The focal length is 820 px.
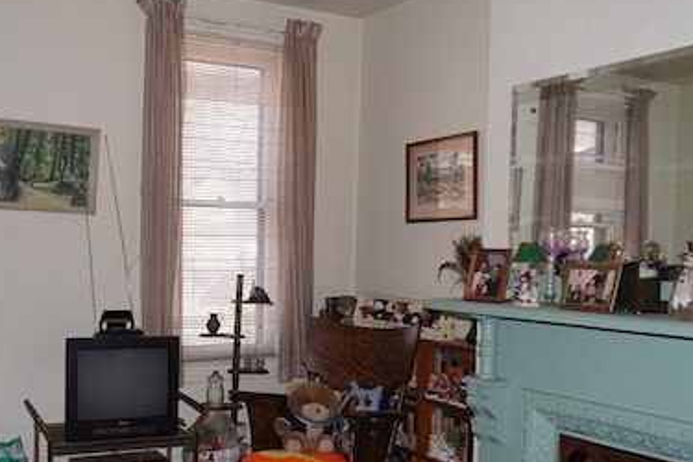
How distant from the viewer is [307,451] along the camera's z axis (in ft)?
13.0

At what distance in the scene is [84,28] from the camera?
4.37m

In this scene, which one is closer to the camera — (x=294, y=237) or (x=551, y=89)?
(x=551, y=89)

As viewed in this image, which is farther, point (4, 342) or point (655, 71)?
point (4, 342)

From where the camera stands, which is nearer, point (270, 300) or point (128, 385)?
point (128, 385)

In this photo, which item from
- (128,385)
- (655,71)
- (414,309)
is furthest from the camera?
(414,309)

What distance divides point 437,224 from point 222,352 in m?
1.44

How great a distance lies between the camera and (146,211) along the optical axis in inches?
174

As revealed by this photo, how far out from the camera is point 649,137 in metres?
3.11

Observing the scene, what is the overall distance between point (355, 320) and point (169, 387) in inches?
52.4

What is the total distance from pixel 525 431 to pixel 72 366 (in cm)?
202

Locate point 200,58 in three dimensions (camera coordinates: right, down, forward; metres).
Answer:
(-0.85, -1.00, 4.75)

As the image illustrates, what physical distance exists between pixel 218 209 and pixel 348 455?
5.56 ft

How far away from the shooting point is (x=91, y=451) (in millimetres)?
3680

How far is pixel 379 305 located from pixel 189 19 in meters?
1.98

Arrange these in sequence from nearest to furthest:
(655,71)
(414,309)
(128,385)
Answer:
(655,71) < (128,385) < (414,309)

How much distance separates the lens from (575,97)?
3336 millimetres

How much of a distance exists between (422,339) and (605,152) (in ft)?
4.87

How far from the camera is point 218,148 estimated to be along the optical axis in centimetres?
483

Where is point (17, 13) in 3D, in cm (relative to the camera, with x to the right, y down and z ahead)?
(-172, -114, 418)

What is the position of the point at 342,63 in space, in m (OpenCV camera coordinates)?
(-0.03, -1.05, 5.27)

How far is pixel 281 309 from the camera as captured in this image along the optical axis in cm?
489

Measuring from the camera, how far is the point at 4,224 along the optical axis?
4106mm
